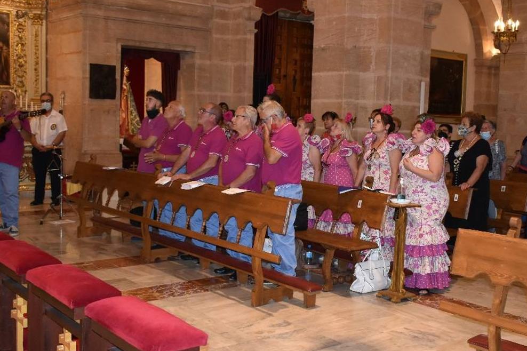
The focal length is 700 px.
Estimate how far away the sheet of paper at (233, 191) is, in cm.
614.5
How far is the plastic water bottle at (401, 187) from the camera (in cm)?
618.0
